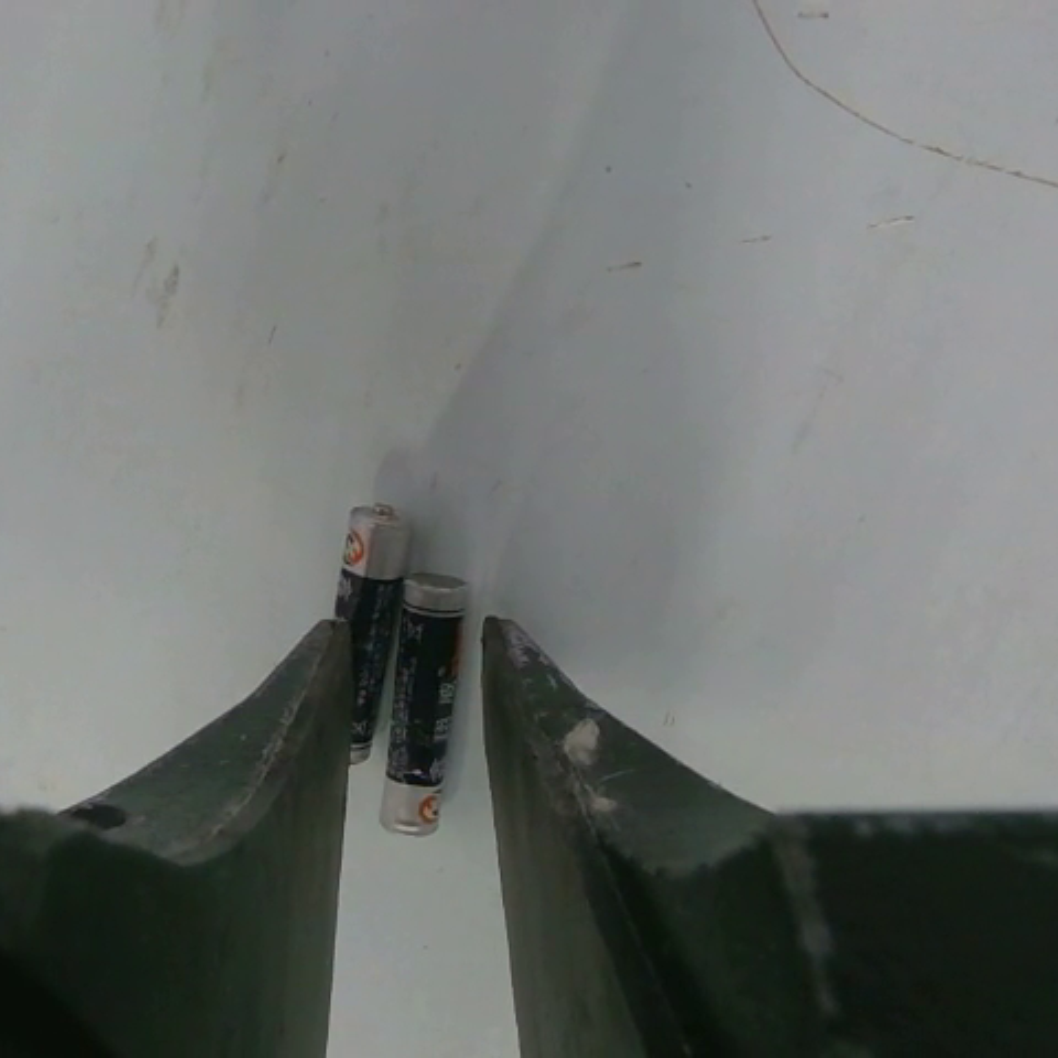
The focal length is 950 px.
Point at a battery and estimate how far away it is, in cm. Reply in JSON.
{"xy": [430, 594], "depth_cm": 14.6}
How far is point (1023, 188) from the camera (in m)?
0.114
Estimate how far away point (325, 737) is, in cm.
10.5
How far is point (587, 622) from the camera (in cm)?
14.2
